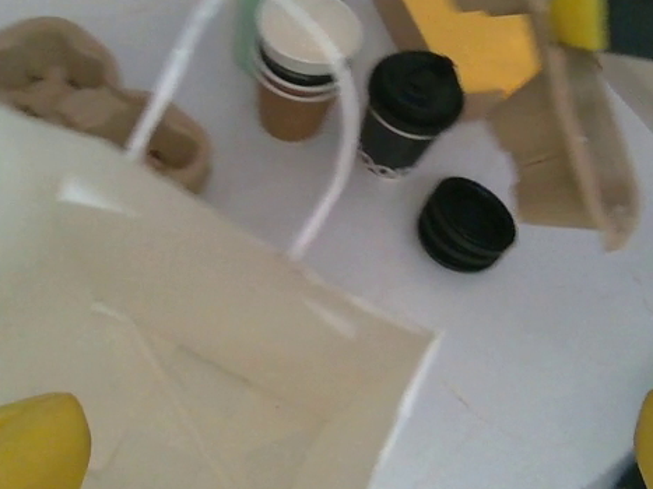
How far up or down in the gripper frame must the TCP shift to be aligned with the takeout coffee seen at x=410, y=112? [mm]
down 50 millimetres
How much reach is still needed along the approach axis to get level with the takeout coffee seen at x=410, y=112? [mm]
around 386 millimetres
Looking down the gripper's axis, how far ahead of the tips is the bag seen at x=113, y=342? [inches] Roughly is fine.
around 11 inches
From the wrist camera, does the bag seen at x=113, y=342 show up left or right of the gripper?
left
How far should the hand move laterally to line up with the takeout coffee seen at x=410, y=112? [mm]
right 45 millimetres
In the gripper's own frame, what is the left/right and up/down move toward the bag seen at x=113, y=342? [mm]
left 192 millimetres, then down 207 millimetres
